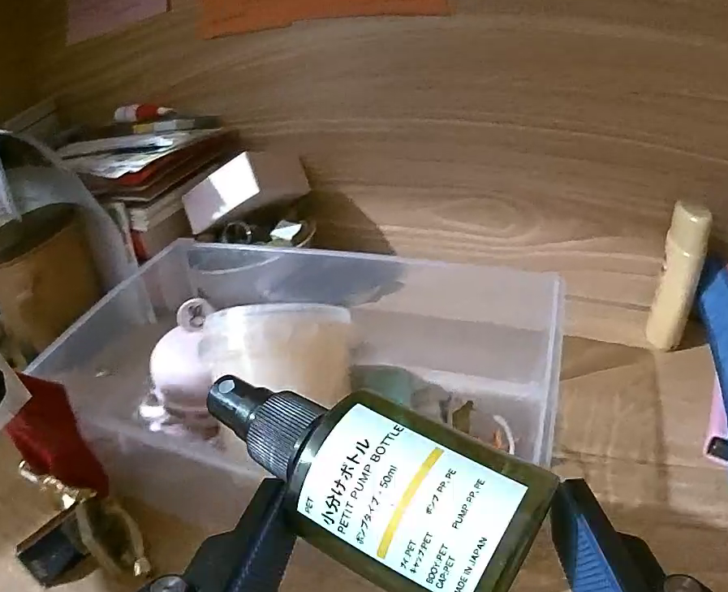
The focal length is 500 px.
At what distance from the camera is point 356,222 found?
0.407m

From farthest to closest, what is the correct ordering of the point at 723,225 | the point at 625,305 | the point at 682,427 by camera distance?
the point at 625,305 > the point at 723,225 > the point at 682,427

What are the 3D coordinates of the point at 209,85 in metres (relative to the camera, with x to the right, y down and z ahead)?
(-0.135, -0.183, 0.392)

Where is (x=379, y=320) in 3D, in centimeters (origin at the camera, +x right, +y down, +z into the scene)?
(0.9, 1.5, 31.0)

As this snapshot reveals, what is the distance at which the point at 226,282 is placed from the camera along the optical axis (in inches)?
13.44

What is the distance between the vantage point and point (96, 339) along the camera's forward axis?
269mm

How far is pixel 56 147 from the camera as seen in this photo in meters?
0.427

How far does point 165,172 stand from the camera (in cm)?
35.2

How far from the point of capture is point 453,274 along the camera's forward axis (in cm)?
27.3

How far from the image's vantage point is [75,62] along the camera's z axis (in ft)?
1.386

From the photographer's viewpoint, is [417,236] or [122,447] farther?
[417,236]

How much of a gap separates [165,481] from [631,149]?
338 mm

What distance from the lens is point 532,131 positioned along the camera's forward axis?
1.046 ft

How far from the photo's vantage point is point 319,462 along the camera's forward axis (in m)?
0.100

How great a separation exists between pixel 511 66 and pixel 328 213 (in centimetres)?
18.8

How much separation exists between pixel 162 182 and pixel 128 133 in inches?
3.01

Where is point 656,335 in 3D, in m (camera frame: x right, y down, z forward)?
(0.200, 0.023, 0.302)

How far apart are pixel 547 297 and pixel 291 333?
145 millimetres

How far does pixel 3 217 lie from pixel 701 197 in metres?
0.550

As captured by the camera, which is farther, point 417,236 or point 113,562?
point 417,236

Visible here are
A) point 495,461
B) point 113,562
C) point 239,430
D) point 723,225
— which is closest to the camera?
point 495,461

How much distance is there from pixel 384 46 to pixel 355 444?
0.310m

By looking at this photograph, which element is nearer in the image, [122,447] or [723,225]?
[122,447]
